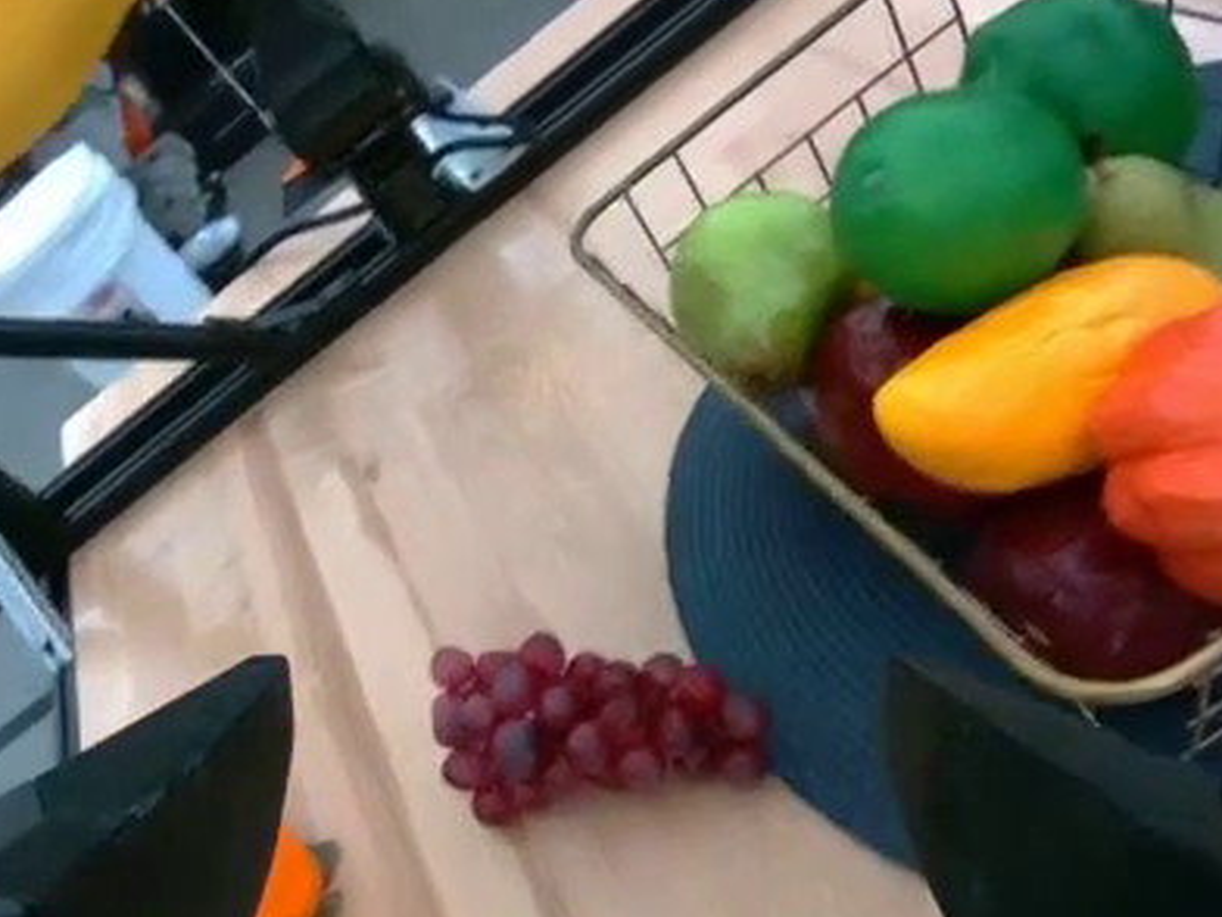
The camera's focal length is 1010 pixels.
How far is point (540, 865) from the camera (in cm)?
39.4
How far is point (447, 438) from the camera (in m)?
0.581
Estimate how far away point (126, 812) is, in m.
0.069
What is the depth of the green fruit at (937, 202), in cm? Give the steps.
True size ~ 7.3 cm
Edges: (830, 202), (1086, 202)
Apparent size = 1086 - 830 = 256 px
Depth = focal length * true size / apparent size = 1010 * 7.3 / 256 = 28.8 cm
